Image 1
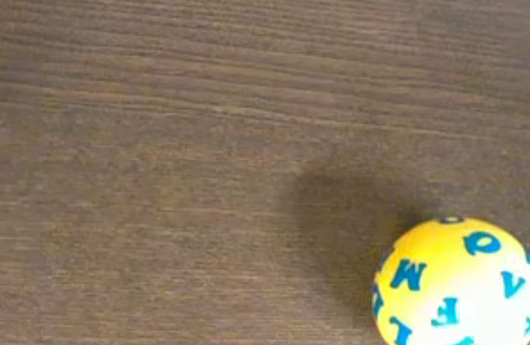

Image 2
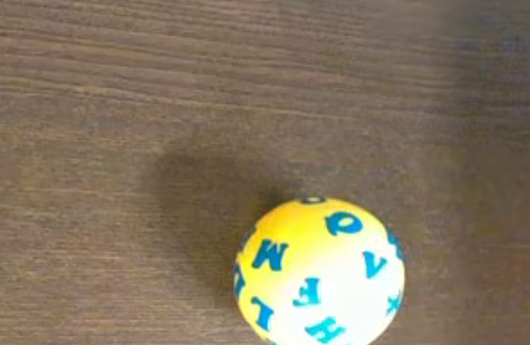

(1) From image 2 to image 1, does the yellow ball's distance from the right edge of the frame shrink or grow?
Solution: shrink
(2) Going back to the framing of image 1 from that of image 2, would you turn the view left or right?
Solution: left
